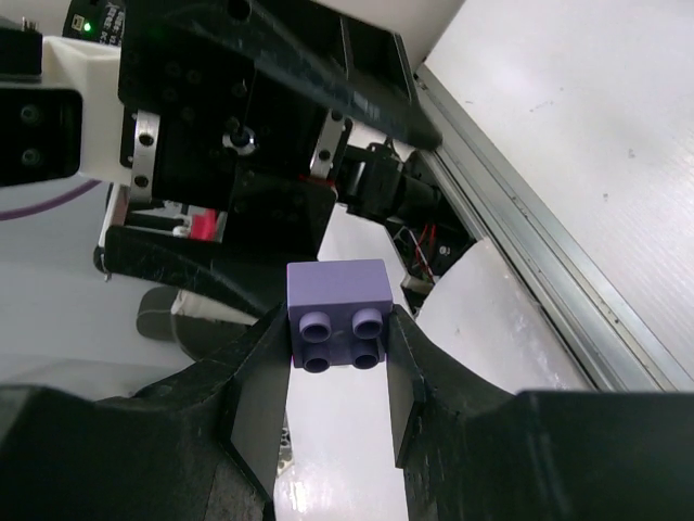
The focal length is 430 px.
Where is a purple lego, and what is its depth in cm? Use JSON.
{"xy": [338, 301], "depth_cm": 12.5}
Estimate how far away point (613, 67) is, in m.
0.41
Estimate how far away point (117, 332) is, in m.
2.68
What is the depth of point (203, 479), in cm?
6.4
